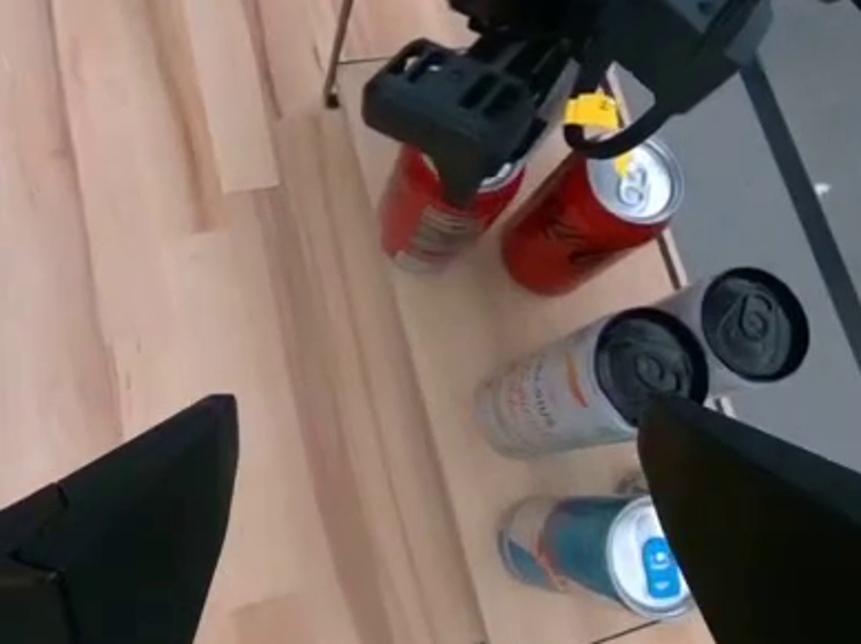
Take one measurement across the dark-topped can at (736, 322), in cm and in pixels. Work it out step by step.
Actual size ≈ 5.2 cm
Edges: (715, 278), (766, 381)
Apparent size = √((766 - 715)² + (381 - 278)²) = 115 px
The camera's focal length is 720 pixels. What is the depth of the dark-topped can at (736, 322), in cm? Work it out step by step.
Depth = focal length · actual size / apparent size = 720 · 5.2 / 115 = 32.6 cm
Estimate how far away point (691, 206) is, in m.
1.588
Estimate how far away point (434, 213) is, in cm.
37.1
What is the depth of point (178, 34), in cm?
53.4
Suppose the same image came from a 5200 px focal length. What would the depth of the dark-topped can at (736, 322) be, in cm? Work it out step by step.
Depth = focal length · actual size / apparent size = 5200 · 5.2 / 115 = 235.1 cm
